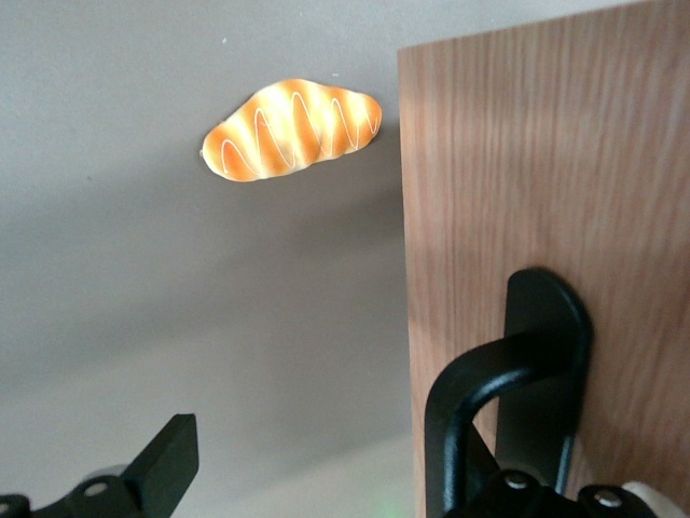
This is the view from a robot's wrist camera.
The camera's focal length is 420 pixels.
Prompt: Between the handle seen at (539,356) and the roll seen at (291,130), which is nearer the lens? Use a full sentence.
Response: Of the roll seen at (291,130) and the handle seen at (539,356), the shallower in depth is the handle.

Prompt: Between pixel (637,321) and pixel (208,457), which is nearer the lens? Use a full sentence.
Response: Of pixel (208,457) and pixel (637,321), the shallower in depth is pixel (637,321).

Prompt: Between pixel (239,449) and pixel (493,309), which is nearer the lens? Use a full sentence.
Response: Of pixel (493,309) and pixel (239,449), the shallower in depth is pixel (493,309).

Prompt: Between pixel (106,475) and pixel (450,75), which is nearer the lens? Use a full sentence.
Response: Of pixel (450,75) and pixel (106,475), the shallower in depth is pixel (106,475).

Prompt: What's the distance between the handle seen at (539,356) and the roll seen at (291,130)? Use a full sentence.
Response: The segment joining the handle seen at (539,356) and the roll seen at (291,130) has a length of 226 millimetres.

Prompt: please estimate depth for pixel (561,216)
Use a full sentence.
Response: The camera is separated from pixel (561,216) by 117 millimetres.

